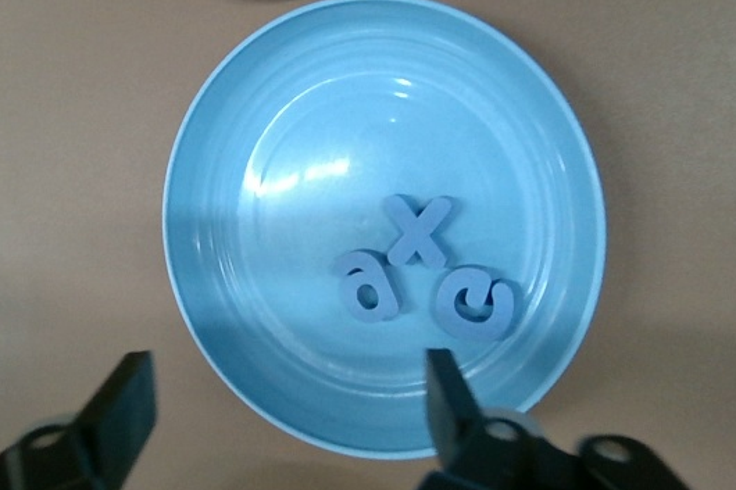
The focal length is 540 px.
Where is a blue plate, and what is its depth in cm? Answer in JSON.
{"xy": [227, 251], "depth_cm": 28.0}
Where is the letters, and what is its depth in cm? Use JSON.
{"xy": [418, 229], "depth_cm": 23.8}
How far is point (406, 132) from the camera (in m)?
0.246
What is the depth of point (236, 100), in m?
0.270
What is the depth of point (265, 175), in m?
0.275
